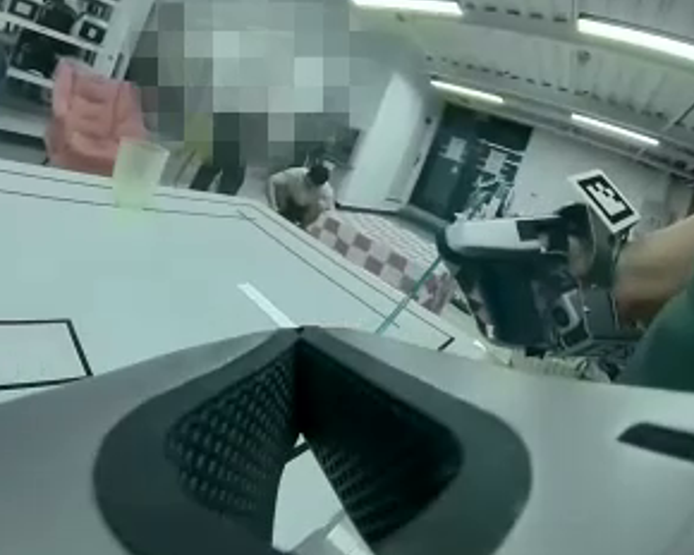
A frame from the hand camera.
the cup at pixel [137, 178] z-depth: 0.46m.
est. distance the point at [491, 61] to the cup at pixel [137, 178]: 5.23m.
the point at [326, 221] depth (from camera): 1.71m.
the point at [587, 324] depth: 0.29m.
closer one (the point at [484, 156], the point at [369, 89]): The point at [369, 89].
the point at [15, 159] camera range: 1.86m.
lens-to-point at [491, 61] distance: 4.26m.
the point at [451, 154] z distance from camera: 5.18m.
